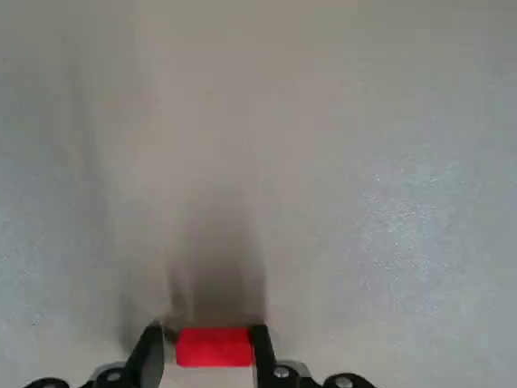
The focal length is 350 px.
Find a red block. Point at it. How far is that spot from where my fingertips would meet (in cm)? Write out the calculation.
Where the fingertips would meet: pixel (209, 342), depth ≈ 15.6 cm
Red block: pixel (202, 346), depth ≈ 14.6 cm
Forward = object depth − fingertip depth = 14.6 − 15.6 = -1.0 cm
Right of the fingertips ≈ -0.2 cm
Down from the fingertips ≈ -0.2 cm
Straight-line distance = √(forward² + right² + down²) = √((-1.0)² + (-0.2)² + (-0.2)²) = 1.0 cm
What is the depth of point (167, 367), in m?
0.16
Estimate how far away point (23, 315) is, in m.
0.15
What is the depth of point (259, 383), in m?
0.11
